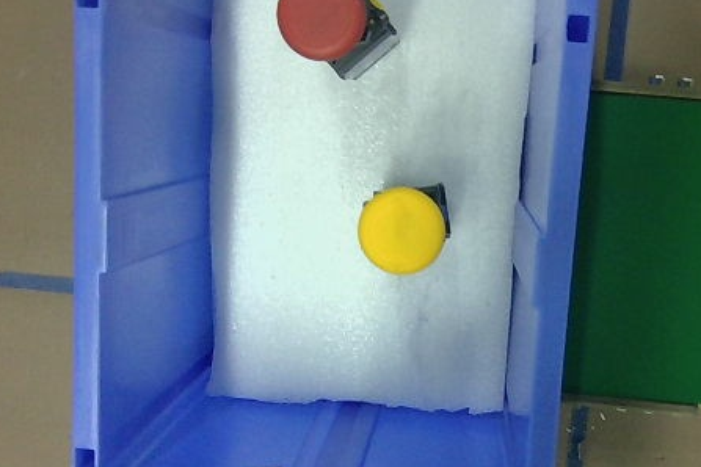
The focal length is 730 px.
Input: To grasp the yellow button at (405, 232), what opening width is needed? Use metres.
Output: 0.039 metres
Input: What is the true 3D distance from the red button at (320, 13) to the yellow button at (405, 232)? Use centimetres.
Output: 10.0 centimetres
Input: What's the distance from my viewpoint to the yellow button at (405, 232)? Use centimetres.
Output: 31.8 centimetres
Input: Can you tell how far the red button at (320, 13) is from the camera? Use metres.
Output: 0.307 metres
